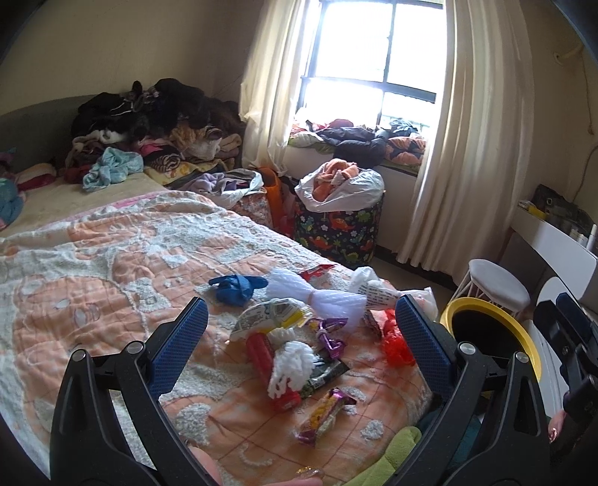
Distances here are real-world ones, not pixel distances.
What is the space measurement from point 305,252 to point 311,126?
5.985ft

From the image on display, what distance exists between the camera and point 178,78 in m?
1.729

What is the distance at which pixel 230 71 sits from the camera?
1934 millimetres

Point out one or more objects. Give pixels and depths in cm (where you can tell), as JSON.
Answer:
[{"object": "white foam net sleeve", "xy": [310, 293]}, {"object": "bed", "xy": [93, 268]}, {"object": "purple wrapper", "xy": [334, 346], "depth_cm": 26.5}, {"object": "red packet", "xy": [262, 353], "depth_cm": 23.1}, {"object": "crumpled blue wrapper", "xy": [233, 288], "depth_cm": 32.2}, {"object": "white stool", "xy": [499, 284]}]

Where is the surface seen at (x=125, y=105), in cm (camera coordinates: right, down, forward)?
(-126.6, -96.5, 110.3)

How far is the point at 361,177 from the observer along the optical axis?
1.210 metres

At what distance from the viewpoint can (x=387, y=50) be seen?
1.644 metres

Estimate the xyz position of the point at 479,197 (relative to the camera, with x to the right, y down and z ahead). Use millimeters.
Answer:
(1076, -239, 1046)

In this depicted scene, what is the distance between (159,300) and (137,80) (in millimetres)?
2336

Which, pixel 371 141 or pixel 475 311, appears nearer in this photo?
pixel 475 311

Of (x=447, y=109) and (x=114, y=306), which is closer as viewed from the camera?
(x=114, y=306)

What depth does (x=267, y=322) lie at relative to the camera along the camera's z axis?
0.821 feet

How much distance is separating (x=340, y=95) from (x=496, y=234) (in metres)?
1.986

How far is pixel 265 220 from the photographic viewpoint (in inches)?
61.89

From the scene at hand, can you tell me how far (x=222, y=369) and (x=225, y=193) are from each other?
117.8 centimetres

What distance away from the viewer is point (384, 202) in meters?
1.468

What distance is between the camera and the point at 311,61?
2124 millimetres

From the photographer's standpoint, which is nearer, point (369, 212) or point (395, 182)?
point (369, 212)
